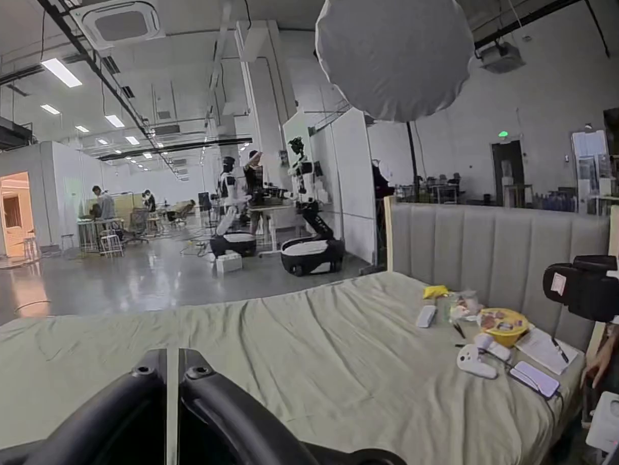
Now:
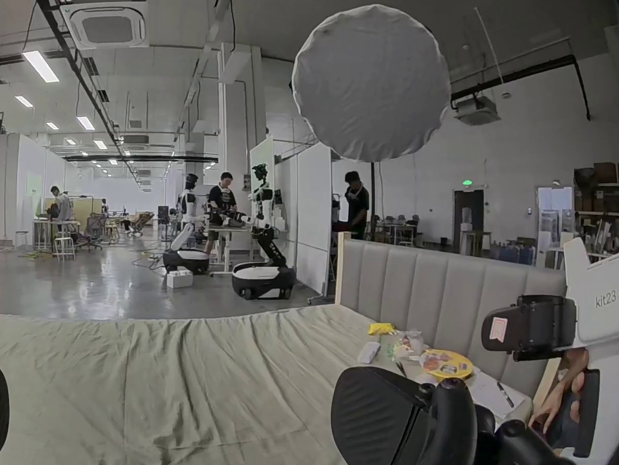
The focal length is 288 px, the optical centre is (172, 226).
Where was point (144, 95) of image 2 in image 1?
[168, 85]
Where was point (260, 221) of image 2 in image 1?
[303, 195]
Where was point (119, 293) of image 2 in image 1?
[169, 284]
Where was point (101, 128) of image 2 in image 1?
[130, 123]
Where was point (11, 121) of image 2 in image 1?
[41, 130]
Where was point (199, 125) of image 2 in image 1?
[228, 107]
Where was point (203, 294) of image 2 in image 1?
[254, 275]
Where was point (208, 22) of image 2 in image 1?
[220, 3]
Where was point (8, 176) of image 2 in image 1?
[46, 184]
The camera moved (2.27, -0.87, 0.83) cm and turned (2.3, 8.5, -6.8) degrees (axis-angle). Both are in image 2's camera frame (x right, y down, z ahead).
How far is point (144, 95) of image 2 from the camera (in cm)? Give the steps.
In image 1: (168, 85)
Lens distortion: too large to triangulate
Depth by eye ≈ 781.0 cm
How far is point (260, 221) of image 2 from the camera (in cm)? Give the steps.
In image 1: (303, 195)
Lens distortion: too large to triangulate
Depth by eye ≈ 306.1 cm
